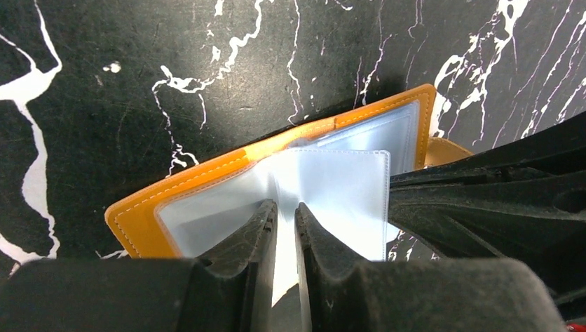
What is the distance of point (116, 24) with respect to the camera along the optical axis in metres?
0.09

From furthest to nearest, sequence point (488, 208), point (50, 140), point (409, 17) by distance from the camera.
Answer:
point (409, 17)
point (488, 208)
point (50, 140)

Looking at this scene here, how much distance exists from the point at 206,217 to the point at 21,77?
0.247 feet

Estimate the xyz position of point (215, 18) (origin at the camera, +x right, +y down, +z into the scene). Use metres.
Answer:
(-0.025, -0.048, 0.099)

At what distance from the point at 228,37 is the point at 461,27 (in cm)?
12.5

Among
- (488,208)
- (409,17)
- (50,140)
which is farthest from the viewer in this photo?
(409,17)

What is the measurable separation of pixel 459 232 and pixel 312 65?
95 mm

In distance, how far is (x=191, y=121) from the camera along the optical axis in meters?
0.11

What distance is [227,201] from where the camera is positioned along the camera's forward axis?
0.425ft

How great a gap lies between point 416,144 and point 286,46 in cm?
9.4

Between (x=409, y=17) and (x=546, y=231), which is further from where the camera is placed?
(x=409, y=17)

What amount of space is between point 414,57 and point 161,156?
12.7 cm

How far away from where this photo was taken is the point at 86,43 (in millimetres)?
85

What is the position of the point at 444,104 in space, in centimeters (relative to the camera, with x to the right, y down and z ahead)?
(9.1, -3.7, 18.2)

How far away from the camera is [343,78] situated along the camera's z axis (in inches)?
5.35

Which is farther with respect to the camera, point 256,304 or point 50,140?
point 50,140

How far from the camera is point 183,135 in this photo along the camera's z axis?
0.368 ft

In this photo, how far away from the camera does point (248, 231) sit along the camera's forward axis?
0.10 metres

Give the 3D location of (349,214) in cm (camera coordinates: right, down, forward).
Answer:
(2.6, 2.2, 13.9)

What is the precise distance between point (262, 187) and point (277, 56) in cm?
5.6

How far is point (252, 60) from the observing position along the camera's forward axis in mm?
112

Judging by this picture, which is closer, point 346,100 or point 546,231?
point 546,231

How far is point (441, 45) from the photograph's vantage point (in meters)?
0.16
